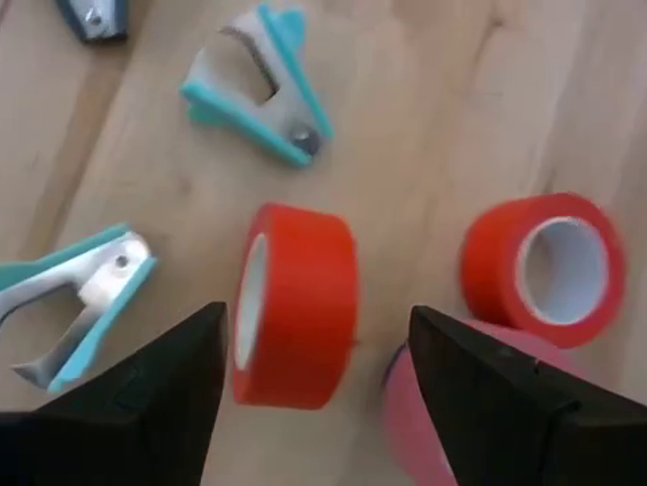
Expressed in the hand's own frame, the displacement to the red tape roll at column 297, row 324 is 0.6 centimetres to the left, 0.2 centimetres down and 0.3 centimetres forward.
